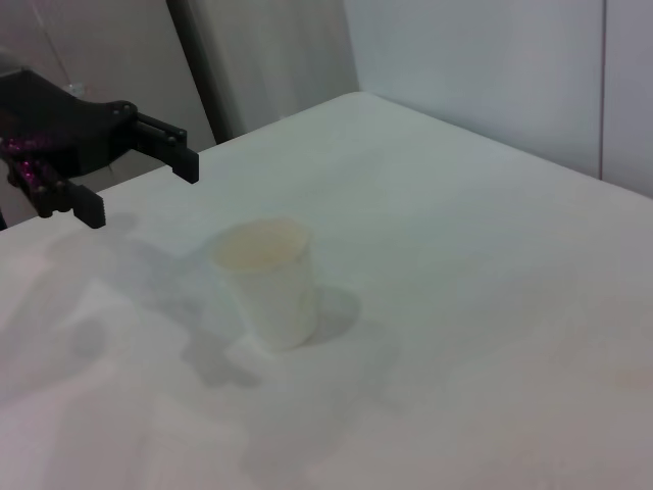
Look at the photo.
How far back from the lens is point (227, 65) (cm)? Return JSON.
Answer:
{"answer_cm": 163}
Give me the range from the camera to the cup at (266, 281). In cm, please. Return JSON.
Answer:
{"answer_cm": 42}
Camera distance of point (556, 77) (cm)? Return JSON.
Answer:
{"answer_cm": 57}
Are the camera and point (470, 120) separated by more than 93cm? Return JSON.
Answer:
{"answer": false}
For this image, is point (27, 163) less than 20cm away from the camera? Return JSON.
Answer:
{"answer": false}
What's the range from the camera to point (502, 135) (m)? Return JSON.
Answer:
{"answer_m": 0.68}
